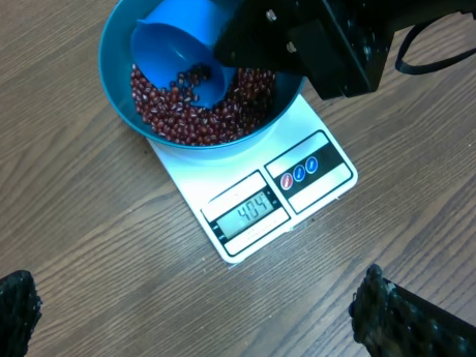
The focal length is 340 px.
Distance from the fingertips to the display: 226 millimeters.
To be level with the blue bowl at column 114, row 76, the gripper must still advance 216 millimeters.
From the hand camera's perspective, the scoop at column 178, row 26 is offset from the gripper centerline by 60 millimeters up.
For the fingertips to be even with the scoop at column 178, row 26, the arm must advance 188 millimeters.
Along the gripper's pointing direction, the white scale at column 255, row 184 lies ahead of the fingertips by 211 millimeters.
The left/right gap between the gripper fingers and the blue bowl at column 114, row 76 measures 73 millimeters to the left.
The arm's lateral step to align the jaws with the white scale is 51 millimeters to the right.
